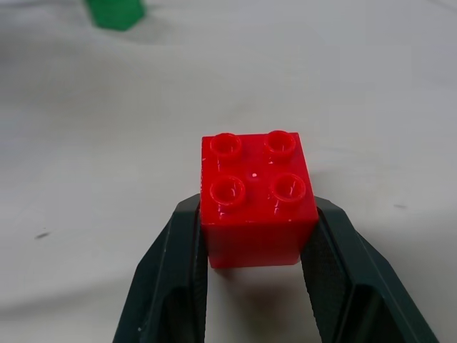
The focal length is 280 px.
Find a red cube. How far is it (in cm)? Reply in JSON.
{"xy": [259, 217], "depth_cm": 7.2}
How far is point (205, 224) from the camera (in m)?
0.072
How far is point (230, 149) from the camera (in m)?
0.083
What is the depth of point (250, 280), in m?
0.093
